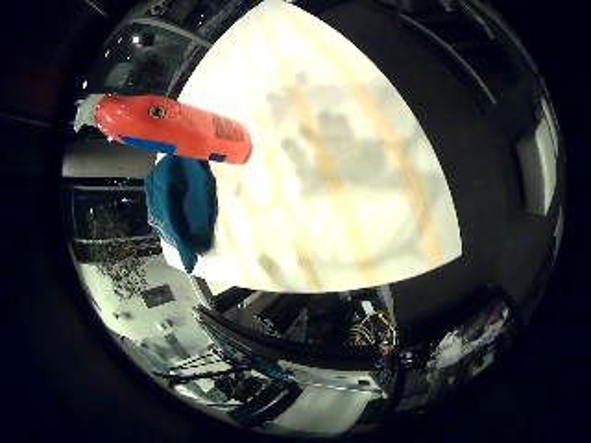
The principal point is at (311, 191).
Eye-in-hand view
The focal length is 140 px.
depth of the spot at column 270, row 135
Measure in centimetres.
17.4 cm

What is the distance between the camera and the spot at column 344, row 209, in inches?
5.2 in

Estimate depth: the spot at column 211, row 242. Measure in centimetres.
23.5 cm

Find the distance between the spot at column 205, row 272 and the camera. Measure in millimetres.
258 mm

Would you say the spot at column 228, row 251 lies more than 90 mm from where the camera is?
yes

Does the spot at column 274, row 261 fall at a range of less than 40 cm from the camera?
yes

